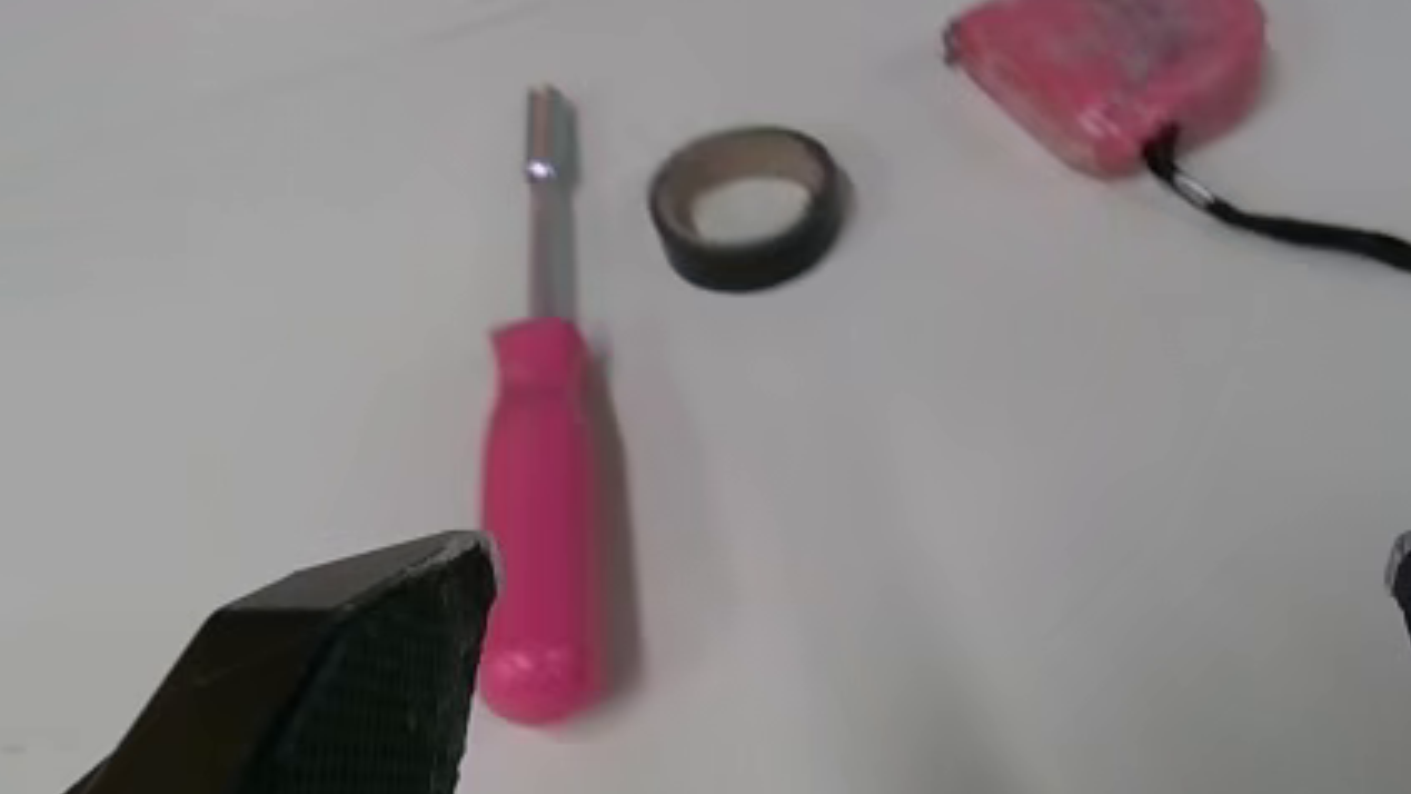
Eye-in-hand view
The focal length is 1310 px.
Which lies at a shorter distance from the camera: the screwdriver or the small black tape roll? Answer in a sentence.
Of the screwdriver and the small black tape roll, the camera is closer to the screwdriver.
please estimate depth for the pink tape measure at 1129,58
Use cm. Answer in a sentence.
The camera is separated from the pink tape measure at 1129,58 by 28.6 cm.
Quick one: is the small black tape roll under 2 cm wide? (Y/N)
N
